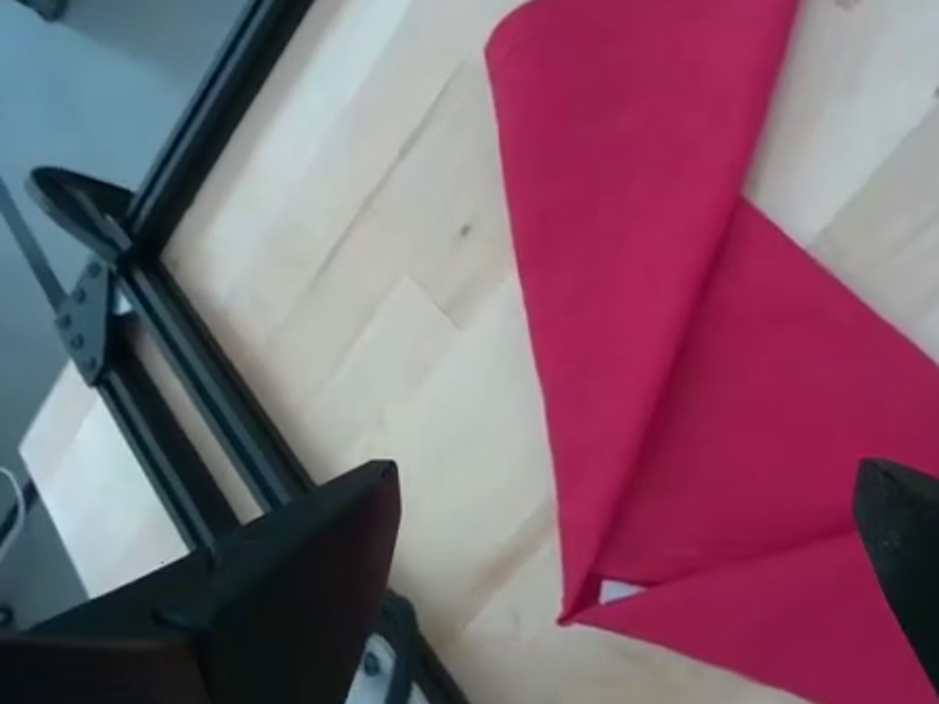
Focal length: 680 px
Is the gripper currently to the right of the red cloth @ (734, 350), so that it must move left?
No
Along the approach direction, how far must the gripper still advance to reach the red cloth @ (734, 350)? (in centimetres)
Approximately 14 cm
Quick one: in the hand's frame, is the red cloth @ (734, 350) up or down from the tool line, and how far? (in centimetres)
Down: 2 cm
